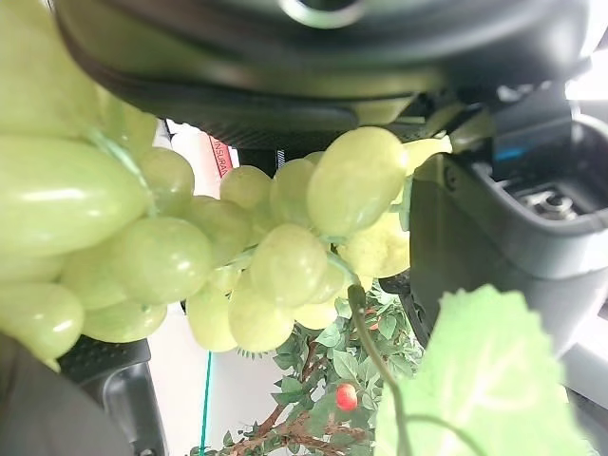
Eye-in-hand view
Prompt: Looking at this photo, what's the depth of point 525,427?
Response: 0.059 m.

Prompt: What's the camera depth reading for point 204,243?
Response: 0.074 m.

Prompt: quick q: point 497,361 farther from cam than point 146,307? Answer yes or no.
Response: No.

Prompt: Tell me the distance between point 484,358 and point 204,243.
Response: 0.071 m.

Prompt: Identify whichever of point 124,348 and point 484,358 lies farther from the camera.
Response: Point 124,348.

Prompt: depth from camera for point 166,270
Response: 0.067 m.

